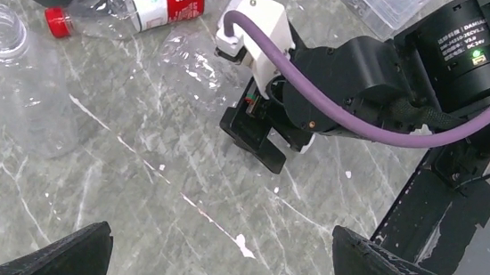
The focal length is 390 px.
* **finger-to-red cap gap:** 41.9 cm.
